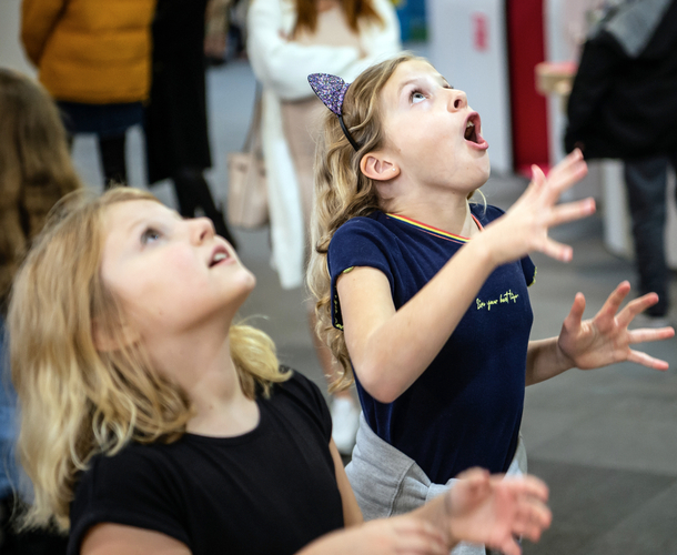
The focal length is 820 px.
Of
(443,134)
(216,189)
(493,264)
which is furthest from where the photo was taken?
(216,189)

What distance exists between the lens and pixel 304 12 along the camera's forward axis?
2785mm

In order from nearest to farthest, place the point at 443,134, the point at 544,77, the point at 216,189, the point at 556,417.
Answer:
the point at 443,134 → the point at 556,417 → the point at 544,77 → the point at 216,189

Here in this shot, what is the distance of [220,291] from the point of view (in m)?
1.14

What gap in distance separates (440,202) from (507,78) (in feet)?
20.3

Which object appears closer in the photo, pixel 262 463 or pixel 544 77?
pixel 262 463

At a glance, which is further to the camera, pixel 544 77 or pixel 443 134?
pixel 544 77

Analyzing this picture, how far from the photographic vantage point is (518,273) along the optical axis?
1370mm

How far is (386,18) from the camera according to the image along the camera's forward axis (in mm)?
2850

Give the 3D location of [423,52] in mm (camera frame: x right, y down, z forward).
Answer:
(1474, -3901, 14234)

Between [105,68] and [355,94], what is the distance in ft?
8.41

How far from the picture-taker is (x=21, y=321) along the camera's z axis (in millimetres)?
1201

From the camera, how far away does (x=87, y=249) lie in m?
1.19

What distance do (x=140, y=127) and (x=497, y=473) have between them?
134 inches

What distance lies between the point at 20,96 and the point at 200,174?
219cm

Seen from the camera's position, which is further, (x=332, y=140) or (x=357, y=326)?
(x=332, y=140)

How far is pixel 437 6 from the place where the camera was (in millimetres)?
8070

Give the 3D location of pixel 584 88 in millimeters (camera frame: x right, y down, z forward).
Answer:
(1099, -846, 3666)

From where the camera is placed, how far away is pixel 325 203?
144 cm

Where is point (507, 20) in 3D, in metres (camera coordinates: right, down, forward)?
(1.44, -2.19, 7.00)

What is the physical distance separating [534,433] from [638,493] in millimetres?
491

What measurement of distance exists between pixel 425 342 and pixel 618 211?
14.0 feet

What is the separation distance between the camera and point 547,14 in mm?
6168
